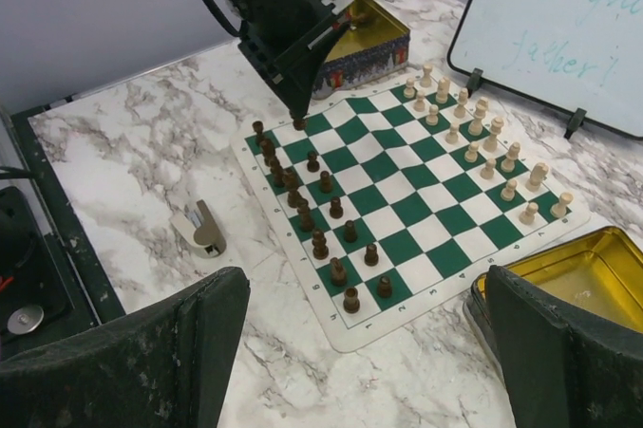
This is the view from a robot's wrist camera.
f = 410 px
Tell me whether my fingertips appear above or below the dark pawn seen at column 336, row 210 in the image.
Below.
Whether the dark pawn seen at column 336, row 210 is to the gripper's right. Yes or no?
No.
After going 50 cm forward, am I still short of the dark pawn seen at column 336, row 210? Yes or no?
No.
